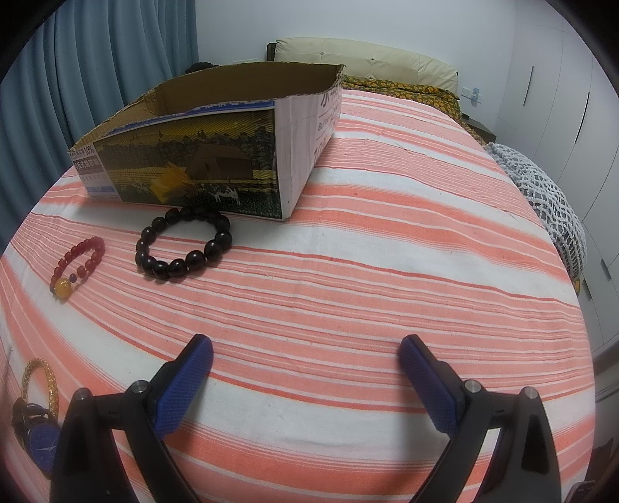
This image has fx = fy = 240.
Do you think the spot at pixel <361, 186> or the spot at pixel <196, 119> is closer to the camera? the spot at pixel <196, 119>
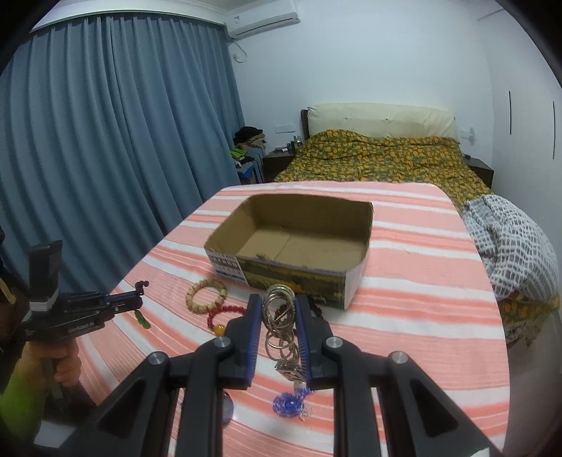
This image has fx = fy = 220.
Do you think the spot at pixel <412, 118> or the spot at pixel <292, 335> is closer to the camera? the spot at pixel <292, 335>
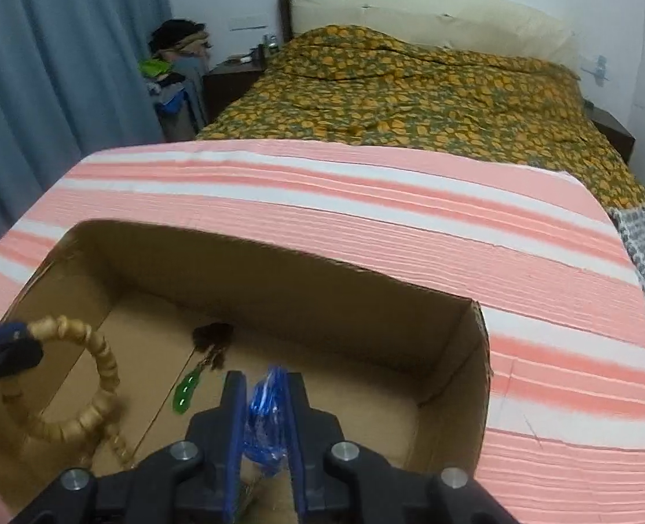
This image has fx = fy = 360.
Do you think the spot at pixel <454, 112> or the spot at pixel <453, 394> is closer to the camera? the spot at pixel <453, 394>
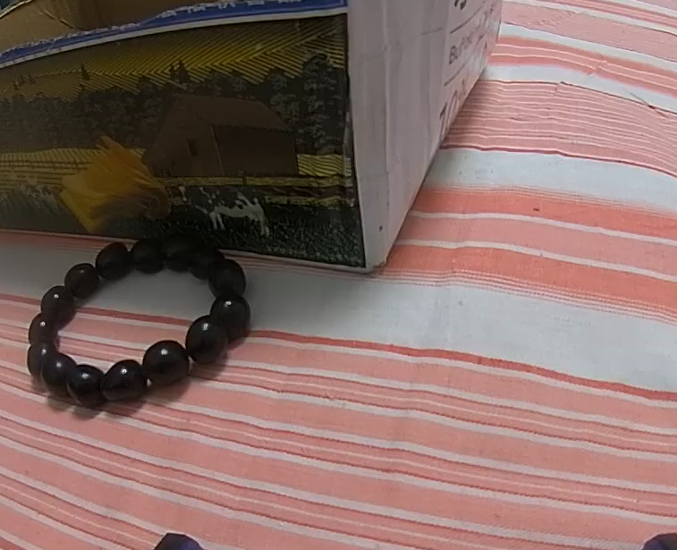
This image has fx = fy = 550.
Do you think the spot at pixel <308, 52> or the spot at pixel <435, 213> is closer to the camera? the spot at pixel <308, 52>
